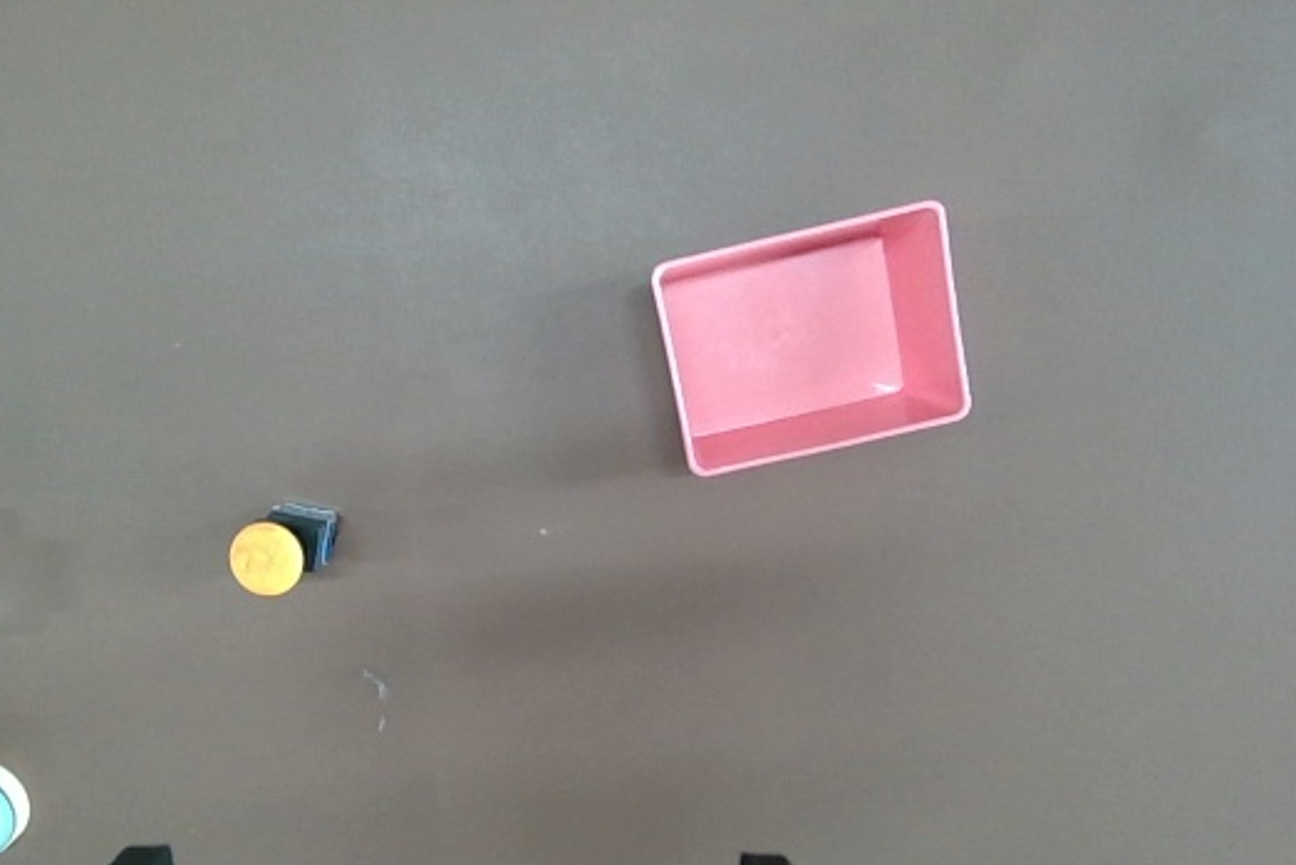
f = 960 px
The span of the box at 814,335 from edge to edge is 15.2 cm.
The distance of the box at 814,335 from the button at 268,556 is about 32.3 cm.
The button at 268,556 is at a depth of 49.8 cm.
